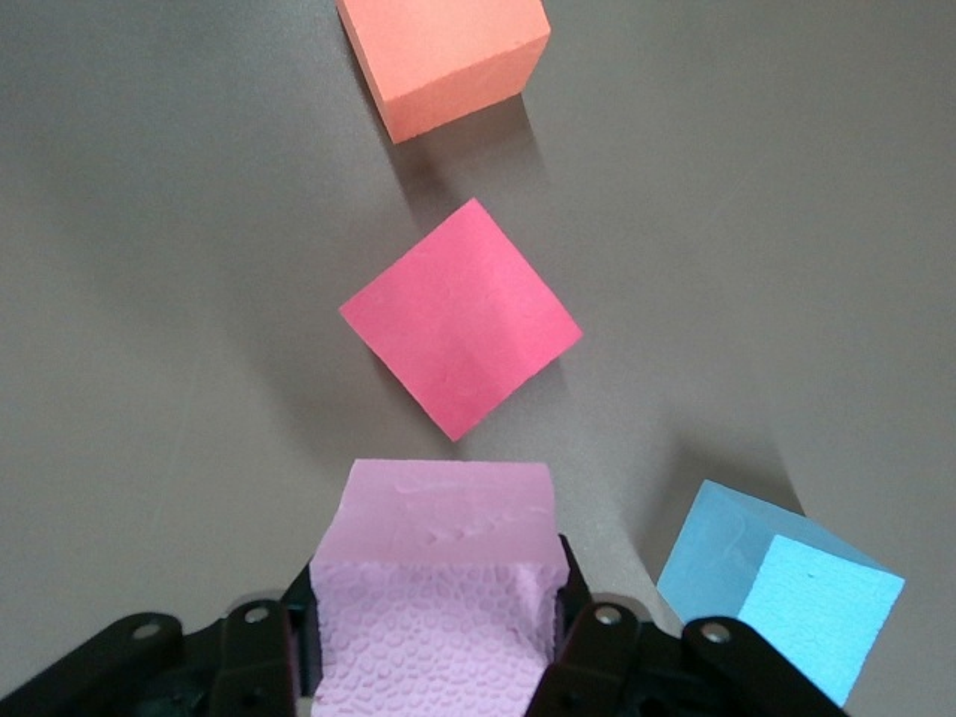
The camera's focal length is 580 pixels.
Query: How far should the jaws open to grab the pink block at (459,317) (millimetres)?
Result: 59 mm
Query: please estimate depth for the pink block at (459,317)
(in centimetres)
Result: 19.7 cm
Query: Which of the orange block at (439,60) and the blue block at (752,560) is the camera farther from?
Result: The blue block
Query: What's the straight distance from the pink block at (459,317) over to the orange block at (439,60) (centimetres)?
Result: 8.3 cm
